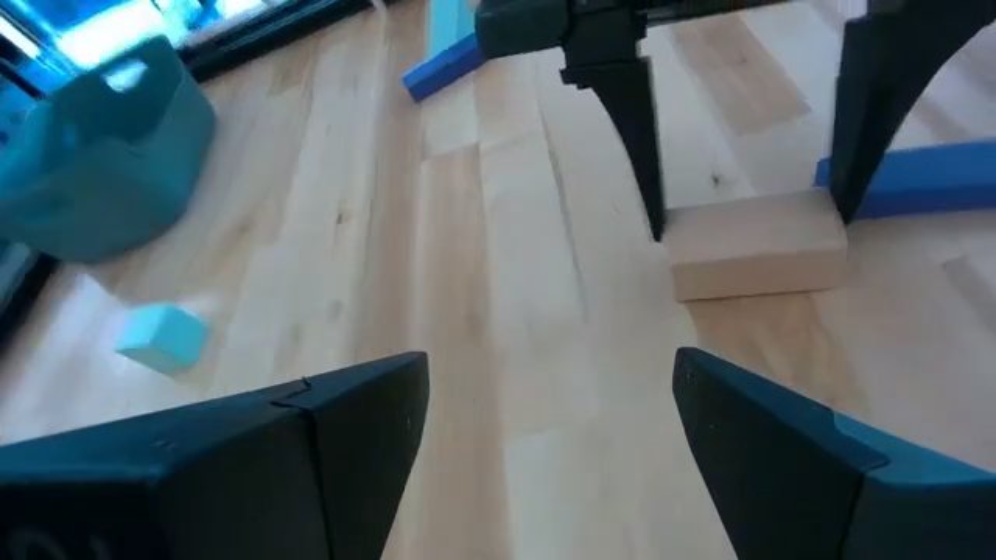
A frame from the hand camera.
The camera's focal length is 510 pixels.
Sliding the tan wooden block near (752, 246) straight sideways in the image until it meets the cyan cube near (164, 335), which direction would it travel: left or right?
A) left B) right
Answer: A
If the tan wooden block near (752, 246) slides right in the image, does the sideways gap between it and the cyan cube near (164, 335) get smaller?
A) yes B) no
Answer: B
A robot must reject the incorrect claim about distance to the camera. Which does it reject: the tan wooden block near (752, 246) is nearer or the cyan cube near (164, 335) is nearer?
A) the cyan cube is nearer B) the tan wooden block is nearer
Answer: A
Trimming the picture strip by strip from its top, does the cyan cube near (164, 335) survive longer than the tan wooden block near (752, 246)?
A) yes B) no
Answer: A
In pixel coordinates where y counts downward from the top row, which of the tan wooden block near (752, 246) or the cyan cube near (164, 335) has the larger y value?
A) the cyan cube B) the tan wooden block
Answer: A
